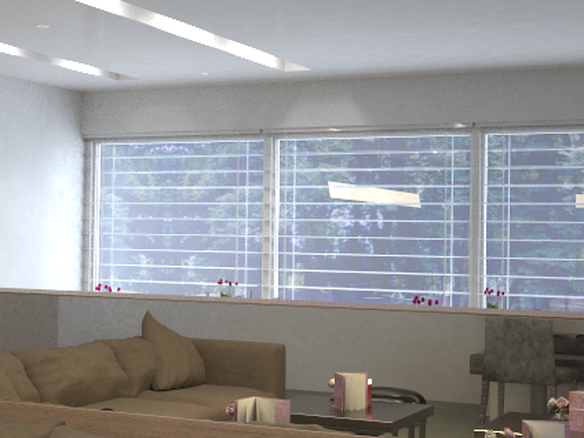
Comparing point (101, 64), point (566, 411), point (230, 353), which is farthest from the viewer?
point (101, 64)

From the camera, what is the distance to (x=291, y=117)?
1018 cm

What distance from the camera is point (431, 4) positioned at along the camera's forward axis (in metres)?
6.90

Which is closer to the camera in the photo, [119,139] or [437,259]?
[437,259]

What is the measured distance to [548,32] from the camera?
25.7 feet

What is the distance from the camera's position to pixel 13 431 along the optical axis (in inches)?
127

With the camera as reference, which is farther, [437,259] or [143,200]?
[143,200]

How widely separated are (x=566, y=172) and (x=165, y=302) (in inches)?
262

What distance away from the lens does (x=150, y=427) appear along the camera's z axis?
3.33 meters

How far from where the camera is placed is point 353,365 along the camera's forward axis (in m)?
3.12

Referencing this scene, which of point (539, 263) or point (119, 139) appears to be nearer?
point (539, 263)

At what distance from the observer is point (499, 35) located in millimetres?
7913

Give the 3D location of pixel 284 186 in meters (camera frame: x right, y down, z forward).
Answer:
(-0.07, -0.27, 10.23)

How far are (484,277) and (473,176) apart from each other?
0.79 m

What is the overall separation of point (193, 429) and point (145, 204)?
25.2ft

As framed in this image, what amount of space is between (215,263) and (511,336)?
769 cm

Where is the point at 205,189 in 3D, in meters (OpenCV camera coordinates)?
(-0.75, -0.26, 10.63)

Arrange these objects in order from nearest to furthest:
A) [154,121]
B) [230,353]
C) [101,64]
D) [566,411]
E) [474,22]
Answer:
1. [566,411]
2. [230,353]
3. [474,22]
4. [101,64]
5. [154,121]

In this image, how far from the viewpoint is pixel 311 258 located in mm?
10260

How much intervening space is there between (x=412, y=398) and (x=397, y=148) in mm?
7040

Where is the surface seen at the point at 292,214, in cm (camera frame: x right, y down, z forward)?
(0, -4, 1033)

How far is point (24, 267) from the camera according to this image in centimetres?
1010

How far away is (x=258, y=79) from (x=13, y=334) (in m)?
6.70
